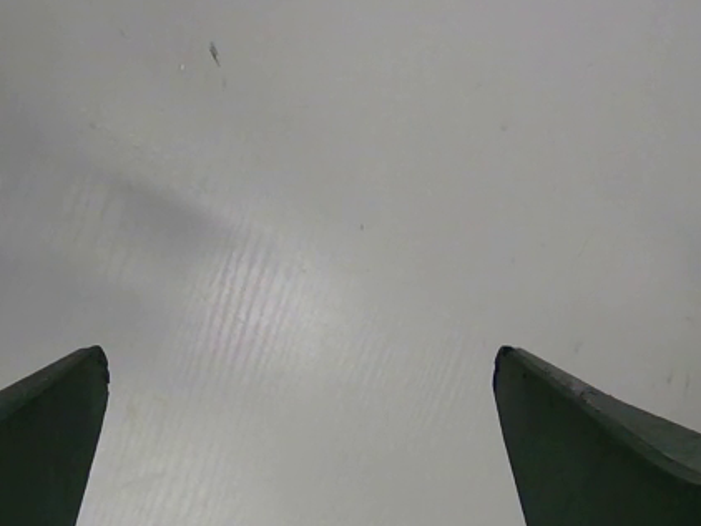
Can you see whether the point at (133, 17) or the point at (230, 417) is farther from the camera?
the point at (230, 417)

The point at (632, 487) and the point at (464, 211): which one is nearer to the camera?
the point at (632, 487)

Depth of the point at (356, 50) from the viewer? (Unit: mm)
around 259 millimetres

Estimate depth: the point at (462, 180). (Unit: mm)
around 290 millimetres

What is the distance between the camera and the point at (412, 423)? (Unit: mm)
around 294 millimetres

